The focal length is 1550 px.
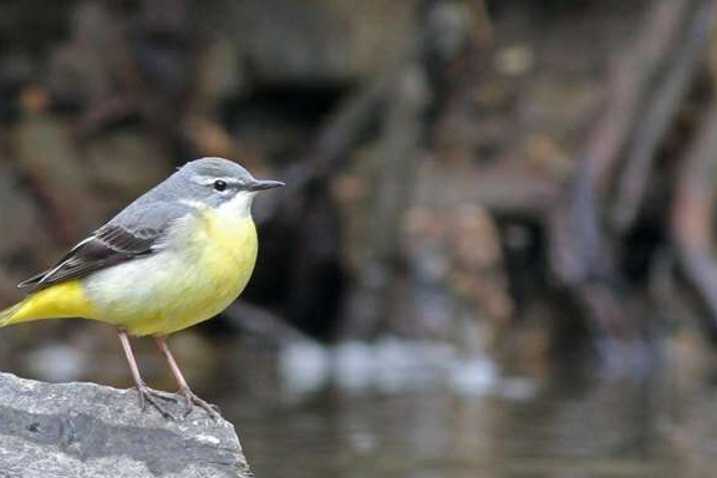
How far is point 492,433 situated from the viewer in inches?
383

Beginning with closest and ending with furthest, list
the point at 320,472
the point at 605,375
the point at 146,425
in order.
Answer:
the point at 146,425
the point at 320,472
the point at 605,375

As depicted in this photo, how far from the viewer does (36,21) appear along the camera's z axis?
1465 cm

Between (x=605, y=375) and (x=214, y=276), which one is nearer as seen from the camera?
(x=214, y=276)

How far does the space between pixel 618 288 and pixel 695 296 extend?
683 millimetres

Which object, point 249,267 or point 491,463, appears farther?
point 491,463

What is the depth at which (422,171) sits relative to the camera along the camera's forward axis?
46.6 ft

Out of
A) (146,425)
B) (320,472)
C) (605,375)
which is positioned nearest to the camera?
(146,425)

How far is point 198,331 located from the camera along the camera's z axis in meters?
13.9

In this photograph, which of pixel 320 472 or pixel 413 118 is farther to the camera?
pixel 413 118

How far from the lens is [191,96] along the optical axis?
45.5ft

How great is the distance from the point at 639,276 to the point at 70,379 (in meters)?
5.66

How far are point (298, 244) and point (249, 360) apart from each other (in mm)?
1203

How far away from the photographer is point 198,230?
5.90m

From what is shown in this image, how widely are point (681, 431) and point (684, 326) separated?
4.15m

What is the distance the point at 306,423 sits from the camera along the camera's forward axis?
996 centimetres

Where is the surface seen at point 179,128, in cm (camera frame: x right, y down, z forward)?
(-159, -98, 1373)

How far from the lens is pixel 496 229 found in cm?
1410

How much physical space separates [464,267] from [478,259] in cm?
14

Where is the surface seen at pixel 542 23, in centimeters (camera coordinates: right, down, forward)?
(184, -217, 1564)

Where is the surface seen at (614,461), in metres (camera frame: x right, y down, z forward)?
(1.42, 1.24, 8.71)

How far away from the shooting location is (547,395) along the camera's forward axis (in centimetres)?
1159

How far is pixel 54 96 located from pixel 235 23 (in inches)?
70.3
